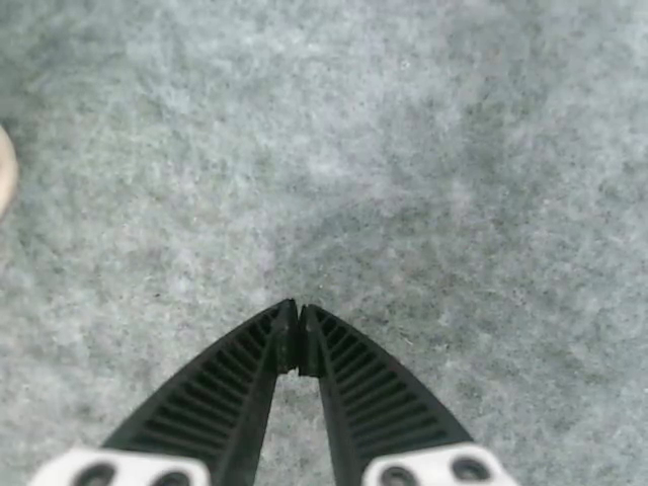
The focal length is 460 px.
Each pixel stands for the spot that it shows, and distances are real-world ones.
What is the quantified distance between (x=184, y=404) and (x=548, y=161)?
0.12 m

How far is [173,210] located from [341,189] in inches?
1.96

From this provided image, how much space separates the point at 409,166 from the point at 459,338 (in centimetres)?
5.5

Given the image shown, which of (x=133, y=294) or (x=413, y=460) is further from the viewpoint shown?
(x=133, y=294)

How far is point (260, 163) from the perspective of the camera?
0.13 meters

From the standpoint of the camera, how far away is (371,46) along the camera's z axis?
13.1 cm

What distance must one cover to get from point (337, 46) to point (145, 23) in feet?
0.18

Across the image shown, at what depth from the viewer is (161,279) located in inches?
5.42

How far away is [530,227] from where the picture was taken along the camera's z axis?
0.460 ft

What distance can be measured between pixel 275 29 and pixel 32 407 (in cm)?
13.4

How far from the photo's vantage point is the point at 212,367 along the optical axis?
0.327 feet

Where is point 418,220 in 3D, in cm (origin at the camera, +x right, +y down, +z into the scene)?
(3.0, -0.6, 13.8)

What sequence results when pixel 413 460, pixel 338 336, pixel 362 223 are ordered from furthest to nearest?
pixel 362 223 > pixel 338 336 > pixel 413 460

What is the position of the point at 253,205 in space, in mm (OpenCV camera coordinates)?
(-19, -10, 136)

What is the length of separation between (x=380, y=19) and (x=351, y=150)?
3.7cm

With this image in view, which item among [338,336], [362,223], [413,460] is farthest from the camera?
[362,223]

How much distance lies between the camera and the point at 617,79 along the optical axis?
13.6cm

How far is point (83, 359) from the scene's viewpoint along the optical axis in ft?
0.46

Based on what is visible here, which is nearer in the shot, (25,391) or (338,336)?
(338,336)

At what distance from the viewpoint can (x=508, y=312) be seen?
0.14 meters

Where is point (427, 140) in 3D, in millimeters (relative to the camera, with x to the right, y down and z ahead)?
(32, -29, 135)

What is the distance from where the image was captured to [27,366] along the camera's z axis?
139 mm
